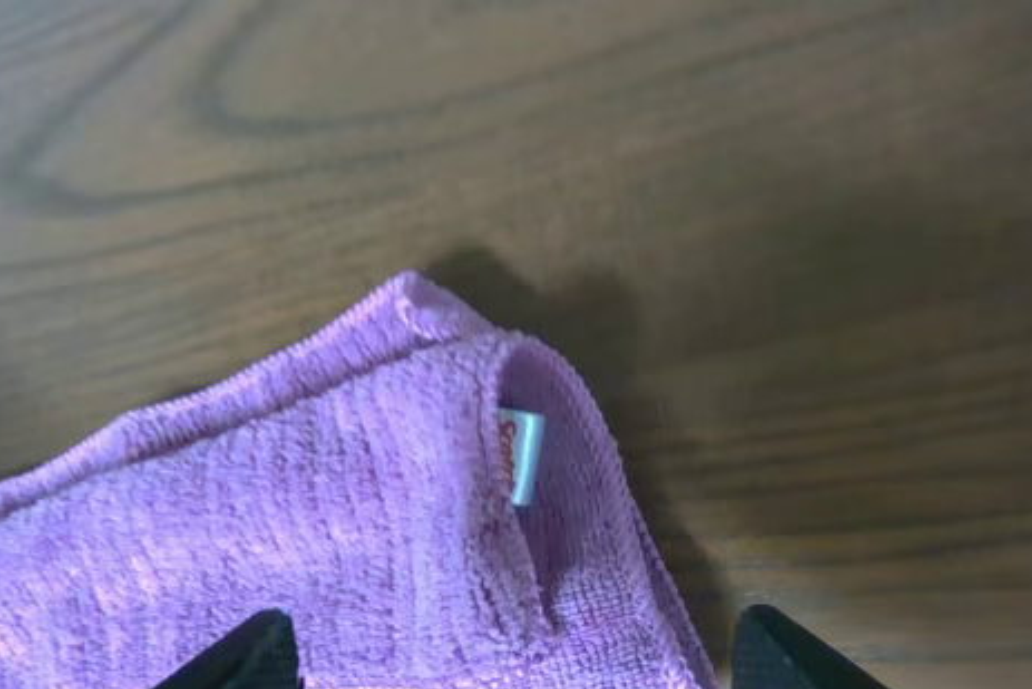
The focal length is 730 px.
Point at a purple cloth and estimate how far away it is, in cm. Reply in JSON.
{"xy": [293, 491], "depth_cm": 16.4}
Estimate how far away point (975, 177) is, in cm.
14.2
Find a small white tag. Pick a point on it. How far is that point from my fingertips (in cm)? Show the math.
Where the fingertips would meet: at (504, 664), depth ≈ 9.5 cm
Small white tag: at (520, 424), depth ≈ 14.5 cm
Forward = object depth − fingertip depth = 14.5 − 9.5 = 5.0 cm
Right of the fingertips ≈ 0.3 cm
Down from the fingertips ≈ -3.0 cm
Distance = √(forward² + right² + down²) = √(5.0² + 0.3² + (-3.0)²) = 5.8 cm
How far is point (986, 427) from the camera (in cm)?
13.4
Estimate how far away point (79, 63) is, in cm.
26.2
